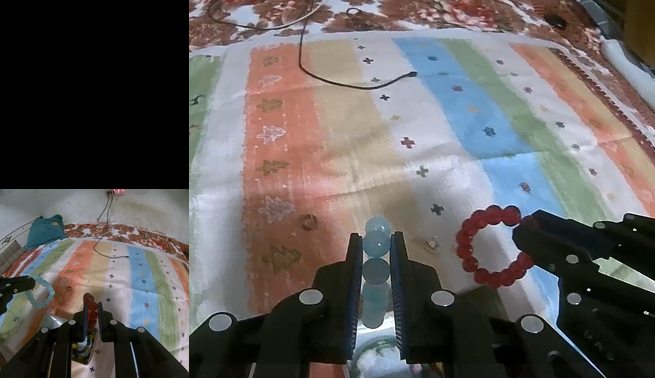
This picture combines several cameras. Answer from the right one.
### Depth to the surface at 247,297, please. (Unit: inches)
9.4in

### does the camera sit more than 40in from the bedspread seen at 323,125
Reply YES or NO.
NO

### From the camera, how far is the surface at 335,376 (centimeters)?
21.9cm

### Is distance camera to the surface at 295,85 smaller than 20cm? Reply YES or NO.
NO

